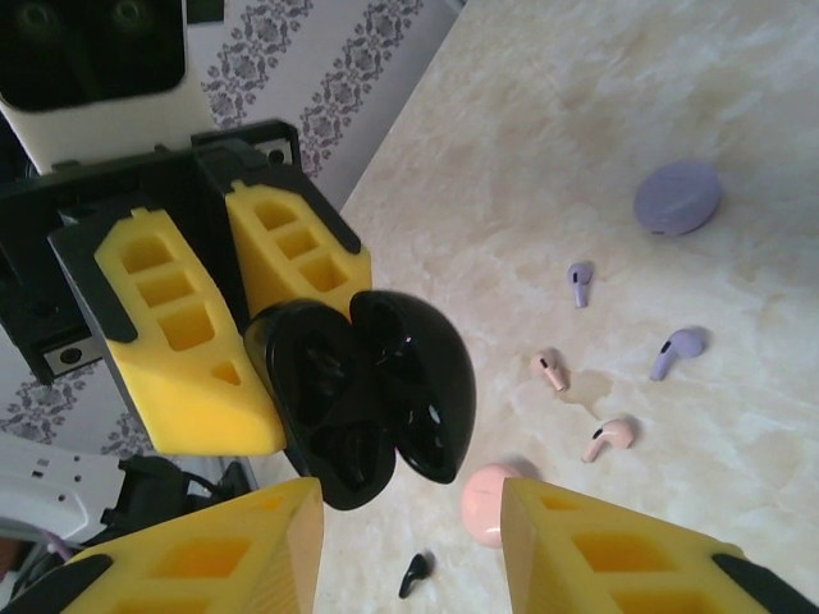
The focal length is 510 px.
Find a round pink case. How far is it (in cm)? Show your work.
Position in the image: (484, 486)
Endpoints: (476, 540), (495, 465)
Apparent size = √((495 - 476)² + (540 - 465)²) = 77 px
True size ≈ 4.6 cm
Distance = focal length · true size / apparent size = 510 · 4.6 / 77 = 30.5 cm
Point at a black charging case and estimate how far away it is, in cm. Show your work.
Position in the image: (376, 383)
Endpoints: (280, 416), (471, 364)
Apparent size = √((471 - 280)² + (416 - 364)²) = 198 px
True size ≈ 4.0 cm
Distance = focal length · true size / apparent size = 510 · 4.0 / 198 = 10.3 cm
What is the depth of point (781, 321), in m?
0.25
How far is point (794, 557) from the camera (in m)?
0.20
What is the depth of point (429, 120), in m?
0.65
